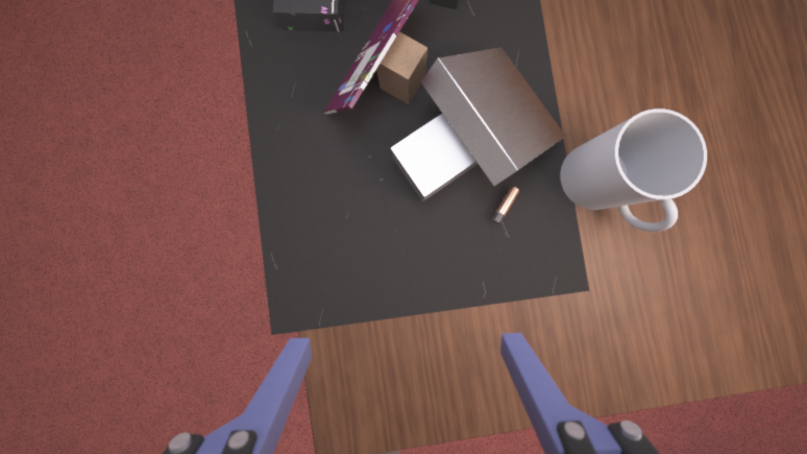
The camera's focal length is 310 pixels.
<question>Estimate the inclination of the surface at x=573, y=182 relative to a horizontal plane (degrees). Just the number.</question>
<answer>90</answer>
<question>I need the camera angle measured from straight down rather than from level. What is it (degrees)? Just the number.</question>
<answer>3</answer>
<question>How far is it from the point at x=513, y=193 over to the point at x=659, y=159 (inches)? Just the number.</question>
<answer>6.4</answer>
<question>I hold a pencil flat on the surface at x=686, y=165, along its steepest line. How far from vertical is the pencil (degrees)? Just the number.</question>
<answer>0</answer>
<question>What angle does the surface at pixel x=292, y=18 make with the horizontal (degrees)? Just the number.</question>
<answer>89</answer>
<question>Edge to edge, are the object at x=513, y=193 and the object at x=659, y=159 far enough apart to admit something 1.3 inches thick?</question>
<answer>yes</answer>
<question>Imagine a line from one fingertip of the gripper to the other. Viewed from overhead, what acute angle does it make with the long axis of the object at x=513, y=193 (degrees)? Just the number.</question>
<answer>58</answer>
